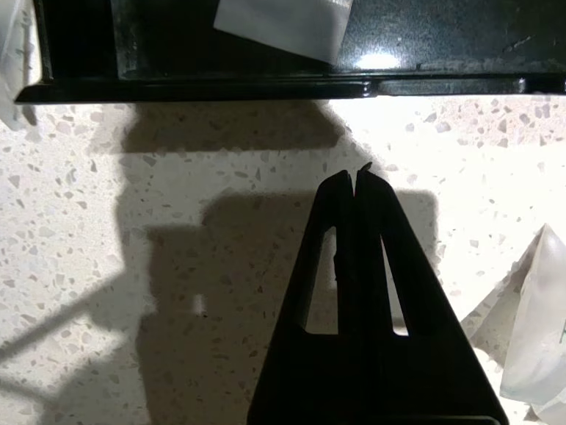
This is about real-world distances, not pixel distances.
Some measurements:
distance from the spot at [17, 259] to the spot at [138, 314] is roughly 50 millimetres
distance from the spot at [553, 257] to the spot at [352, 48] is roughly 109 millimetres
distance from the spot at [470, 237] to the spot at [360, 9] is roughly 94 millimetres
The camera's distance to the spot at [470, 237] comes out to 181 millimetres.
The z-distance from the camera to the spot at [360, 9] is 154 millimetres.
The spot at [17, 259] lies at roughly 187 millimetres from the camera.
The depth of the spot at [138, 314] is 191 millimetres.
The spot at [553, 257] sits 174 millimetres from the camera.
